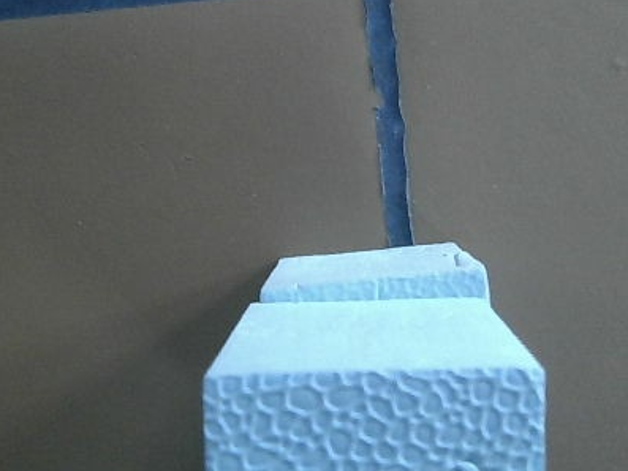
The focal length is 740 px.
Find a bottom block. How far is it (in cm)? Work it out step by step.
Location: (394, 411)
Edge pixels: (204, 410), (543, 410)
Apparent size = 543 - 204 = 339 px
Actual size ~ 6.2 cm
Depth = focal length * actual size / apparent size = 740 * 6.2 / 339 = 13.5 cm
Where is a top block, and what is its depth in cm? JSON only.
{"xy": [431, 271], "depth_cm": 19.7}
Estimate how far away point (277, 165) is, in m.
0.250
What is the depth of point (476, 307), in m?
0.179
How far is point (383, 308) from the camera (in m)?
0.179
